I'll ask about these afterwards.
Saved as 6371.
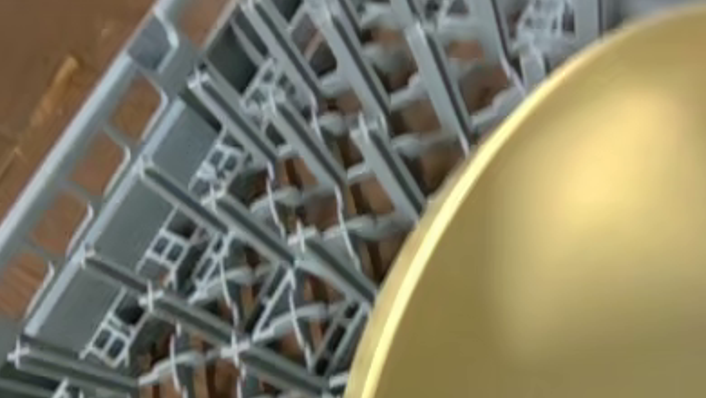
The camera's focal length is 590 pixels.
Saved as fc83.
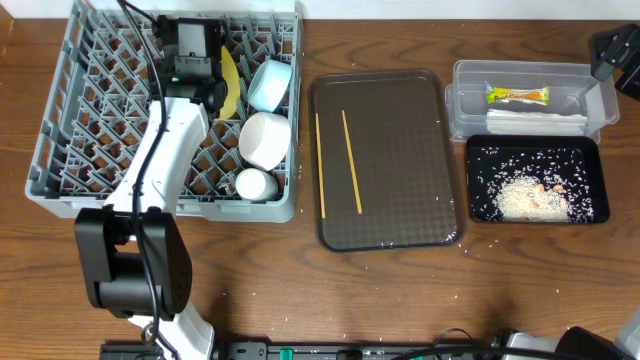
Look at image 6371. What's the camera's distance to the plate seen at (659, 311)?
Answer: 14.2 cm
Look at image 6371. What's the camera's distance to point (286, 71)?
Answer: 35.3 cm
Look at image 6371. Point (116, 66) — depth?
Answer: 32.2 cm
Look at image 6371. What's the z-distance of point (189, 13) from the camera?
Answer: 37.1 cm
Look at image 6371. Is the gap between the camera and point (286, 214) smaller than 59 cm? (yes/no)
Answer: Yes
